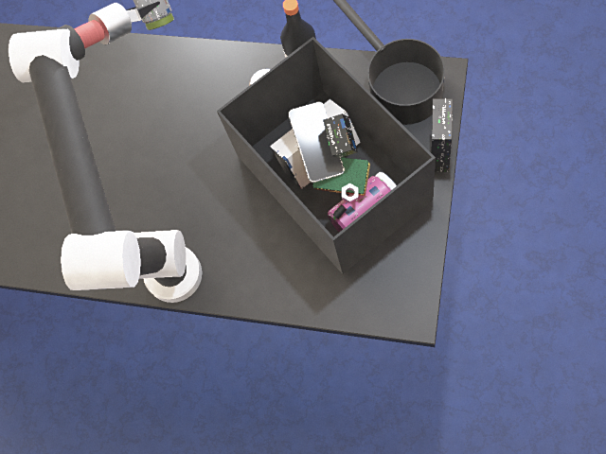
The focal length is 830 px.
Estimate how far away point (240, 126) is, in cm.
182.3
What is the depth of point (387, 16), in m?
3.093
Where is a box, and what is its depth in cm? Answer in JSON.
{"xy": [340, 135], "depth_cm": 166.7}
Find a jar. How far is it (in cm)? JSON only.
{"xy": [156, 13], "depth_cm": 176.2}
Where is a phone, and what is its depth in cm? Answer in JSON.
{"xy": [314, 142], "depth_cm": 173.1}
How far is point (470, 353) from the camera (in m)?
2.624
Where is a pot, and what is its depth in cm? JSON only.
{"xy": [401, 73], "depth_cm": 194.2}
